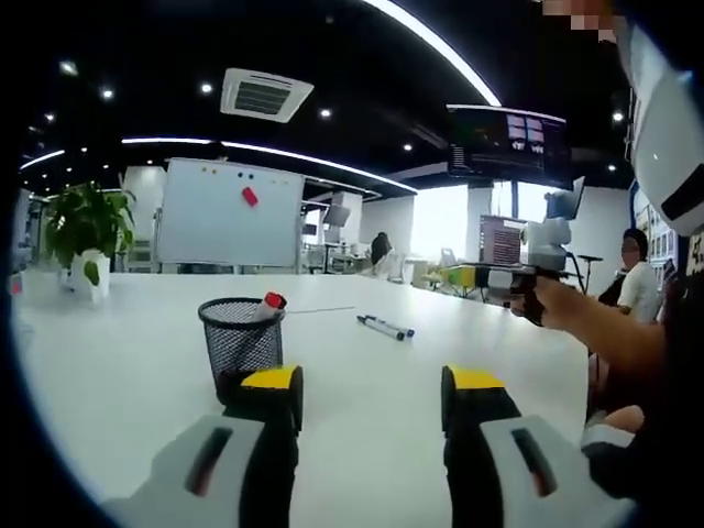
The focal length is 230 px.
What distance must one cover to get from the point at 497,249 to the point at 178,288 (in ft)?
4.08

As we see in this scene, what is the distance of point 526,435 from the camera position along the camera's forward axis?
0.151 ft

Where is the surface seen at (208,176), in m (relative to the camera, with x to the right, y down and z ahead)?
(-0.915, -0.527, 1.036)

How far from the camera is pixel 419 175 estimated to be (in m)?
5.04

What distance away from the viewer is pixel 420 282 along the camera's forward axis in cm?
449.7

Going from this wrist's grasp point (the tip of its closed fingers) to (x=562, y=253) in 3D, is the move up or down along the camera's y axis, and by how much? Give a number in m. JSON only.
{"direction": "up", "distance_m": 0.070}

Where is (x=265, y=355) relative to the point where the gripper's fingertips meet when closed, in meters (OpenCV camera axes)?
(-0.088, 0.028, 0.059)

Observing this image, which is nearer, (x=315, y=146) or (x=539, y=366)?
(x=539, y=366)

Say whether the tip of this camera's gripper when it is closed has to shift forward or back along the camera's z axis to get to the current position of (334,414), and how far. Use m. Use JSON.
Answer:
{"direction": "forward", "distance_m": 0.078}

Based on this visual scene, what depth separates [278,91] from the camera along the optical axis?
1802mm

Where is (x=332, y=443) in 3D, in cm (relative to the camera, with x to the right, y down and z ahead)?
(-3.0, 15.3, 15.8)

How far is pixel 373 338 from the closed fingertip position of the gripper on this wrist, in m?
0.31

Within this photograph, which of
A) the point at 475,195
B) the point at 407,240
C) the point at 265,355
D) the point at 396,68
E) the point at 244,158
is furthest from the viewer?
the point at 407,240

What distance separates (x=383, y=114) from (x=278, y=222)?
2596 millimetres

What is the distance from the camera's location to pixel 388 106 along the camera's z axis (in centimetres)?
263.1

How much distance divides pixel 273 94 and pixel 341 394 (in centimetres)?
274.8

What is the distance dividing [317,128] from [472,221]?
3619 mm

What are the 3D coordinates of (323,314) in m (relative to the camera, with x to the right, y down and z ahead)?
(-0.104, 0.111, 0.550)

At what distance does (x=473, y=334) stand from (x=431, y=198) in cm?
539.8

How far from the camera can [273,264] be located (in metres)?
1.37

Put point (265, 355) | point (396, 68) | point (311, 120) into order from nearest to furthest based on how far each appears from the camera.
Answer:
point (265, 355), point (396, 68), point (311, 120)

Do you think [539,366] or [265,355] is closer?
[265,355]

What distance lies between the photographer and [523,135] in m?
0.73

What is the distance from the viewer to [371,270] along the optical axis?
10.903ft

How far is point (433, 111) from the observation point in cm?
266.3

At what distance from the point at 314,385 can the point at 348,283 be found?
2.585ft

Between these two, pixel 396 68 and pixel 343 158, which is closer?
pixel 396 68
